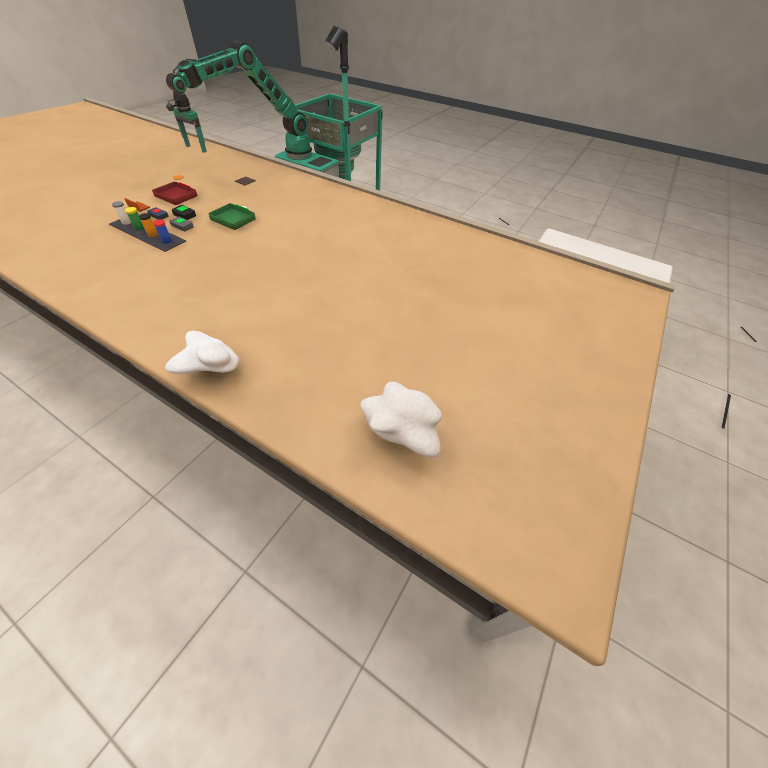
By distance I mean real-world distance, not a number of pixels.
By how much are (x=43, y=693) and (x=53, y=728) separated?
0.402 feet

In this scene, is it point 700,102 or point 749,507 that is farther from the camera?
point 700,102

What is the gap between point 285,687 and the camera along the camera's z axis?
51.55 inches

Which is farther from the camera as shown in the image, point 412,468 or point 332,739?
point 332,739

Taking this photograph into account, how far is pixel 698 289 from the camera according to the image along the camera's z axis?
3058mm

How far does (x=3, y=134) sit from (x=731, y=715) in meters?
4.966

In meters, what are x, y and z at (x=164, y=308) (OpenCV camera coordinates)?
(-0.856, -0.294, 1.416)

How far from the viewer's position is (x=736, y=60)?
4717 millimetres

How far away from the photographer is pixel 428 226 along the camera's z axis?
1933 millimetres

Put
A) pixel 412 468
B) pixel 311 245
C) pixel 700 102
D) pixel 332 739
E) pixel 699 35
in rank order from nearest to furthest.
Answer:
pixel 412 468, pixel 332 739, pixel 311 245, pixel 699 35, pixel 700 102

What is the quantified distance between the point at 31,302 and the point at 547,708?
10.549ft

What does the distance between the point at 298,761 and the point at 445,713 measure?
0.512 m

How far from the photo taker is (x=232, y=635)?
55.09 inches

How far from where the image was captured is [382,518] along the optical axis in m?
0.938

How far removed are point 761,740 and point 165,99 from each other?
869.4 cm

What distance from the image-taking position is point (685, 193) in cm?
434.7

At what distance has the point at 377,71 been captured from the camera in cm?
705.0

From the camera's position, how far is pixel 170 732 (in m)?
1.222

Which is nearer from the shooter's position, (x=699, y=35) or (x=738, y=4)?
(x=738, y=4)

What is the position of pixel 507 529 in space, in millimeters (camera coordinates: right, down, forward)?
(317, 374, 933)

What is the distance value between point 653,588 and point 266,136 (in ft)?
19.913

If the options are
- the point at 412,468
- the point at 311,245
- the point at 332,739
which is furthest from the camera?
the point at 311,245

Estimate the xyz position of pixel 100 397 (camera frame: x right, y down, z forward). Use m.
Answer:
(-1.620, 0.077, 2.076)
